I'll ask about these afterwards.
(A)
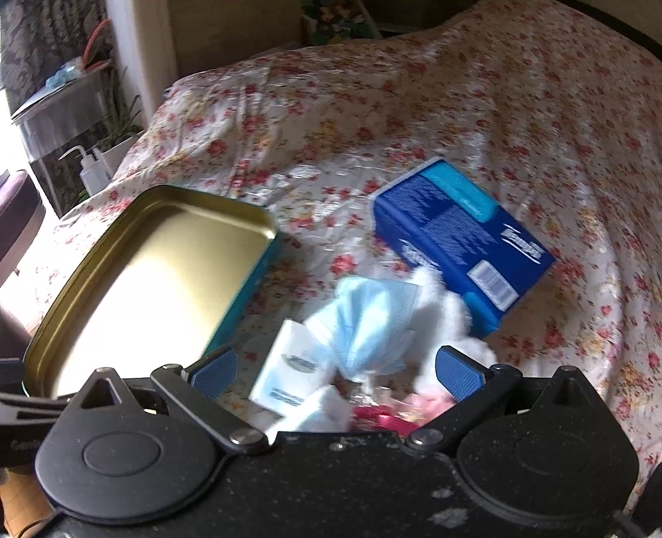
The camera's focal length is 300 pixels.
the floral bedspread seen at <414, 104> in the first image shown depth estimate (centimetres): 47.1
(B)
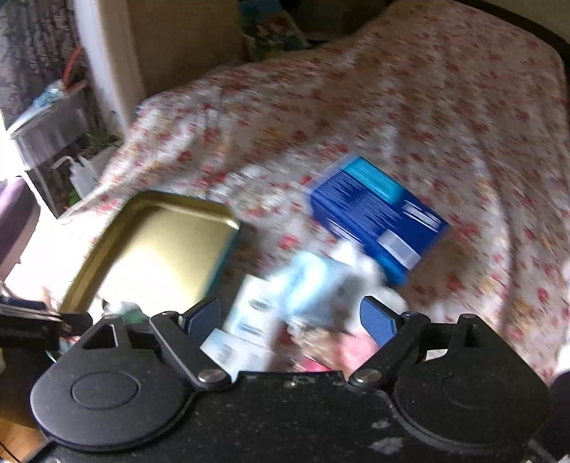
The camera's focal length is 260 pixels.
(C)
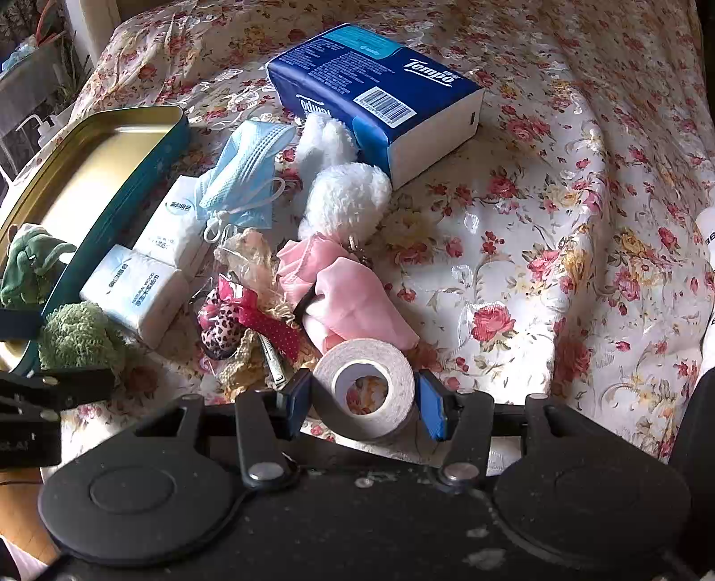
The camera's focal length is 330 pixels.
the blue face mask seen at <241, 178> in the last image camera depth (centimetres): 18.8
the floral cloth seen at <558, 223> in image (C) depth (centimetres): 20.4
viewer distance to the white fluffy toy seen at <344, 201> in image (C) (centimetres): 18.0
